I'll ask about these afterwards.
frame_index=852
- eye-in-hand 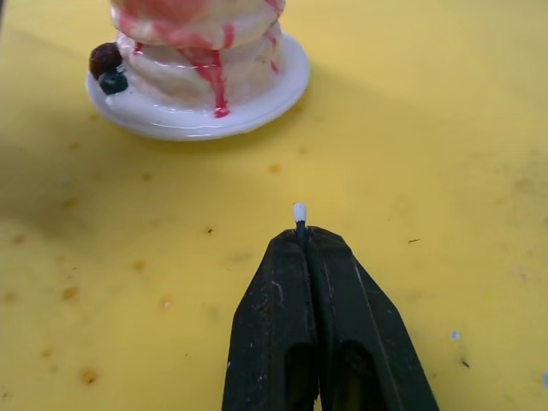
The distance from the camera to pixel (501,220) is 145 millimetres.
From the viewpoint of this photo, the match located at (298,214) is 112 millimetres away.
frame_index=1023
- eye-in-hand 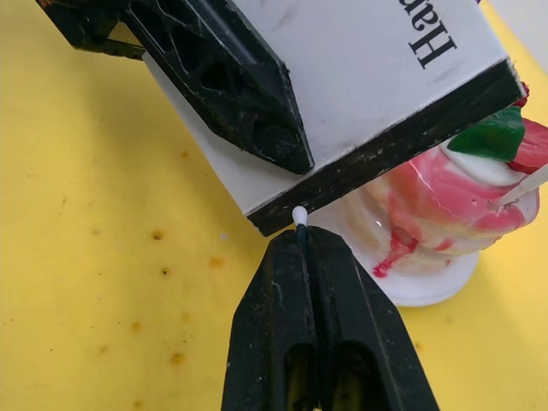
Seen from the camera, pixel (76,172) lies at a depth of 157 millimetres.
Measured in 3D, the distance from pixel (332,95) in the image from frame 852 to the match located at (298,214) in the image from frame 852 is 111 millimetres.
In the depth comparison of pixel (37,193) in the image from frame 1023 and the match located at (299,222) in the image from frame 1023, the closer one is the match located at (299,222) in the image from frame 1023.
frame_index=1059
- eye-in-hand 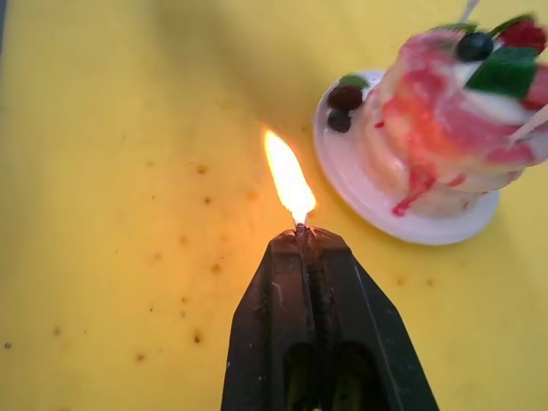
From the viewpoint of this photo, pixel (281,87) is 211 millimetres away.
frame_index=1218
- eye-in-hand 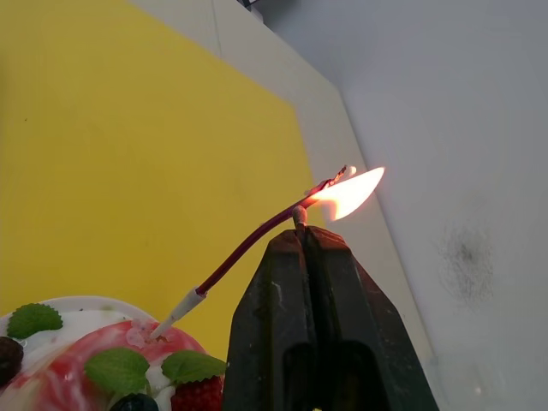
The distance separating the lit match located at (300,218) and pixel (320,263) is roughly 28 millimetres.
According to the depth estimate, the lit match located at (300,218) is 101 millimetres from the camera.
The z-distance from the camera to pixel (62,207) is 207 millimetres.
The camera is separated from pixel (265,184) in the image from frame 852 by 156 millimetres.
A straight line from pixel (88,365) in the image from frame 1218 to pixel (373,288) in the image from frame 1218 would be 104 millimetres long.
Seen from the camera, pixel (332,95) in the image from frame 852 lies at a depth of 196 millimetres.
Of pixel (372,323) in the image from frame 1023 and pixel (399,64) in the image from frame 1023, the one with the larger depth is pixel (399,64) in the image from frame 1023.
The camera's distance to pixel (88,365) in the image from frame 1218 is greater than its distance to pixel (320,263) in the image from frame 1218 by 41 millimetres.
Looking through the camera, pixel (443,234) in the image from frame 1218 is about 589 millimetres away.
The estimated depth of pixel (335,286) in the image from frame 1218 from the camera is 69 millimetres.
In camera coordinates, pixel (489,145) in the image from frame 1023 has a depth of 124 millimetres.
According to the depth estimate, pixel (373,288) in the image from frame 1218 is 71 millimetres from the camera.
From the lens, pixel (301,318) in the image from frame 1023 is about 63 millimetres away.
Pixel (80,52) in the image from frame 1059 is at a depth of 192 millimetres.
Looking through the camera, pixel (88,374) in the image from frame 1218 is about 114 millimetres away.
